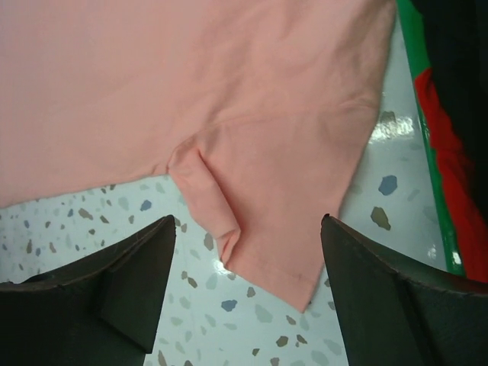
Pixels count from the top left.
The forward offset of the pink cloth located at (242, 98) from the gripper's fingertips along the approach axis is 16.2 cm.
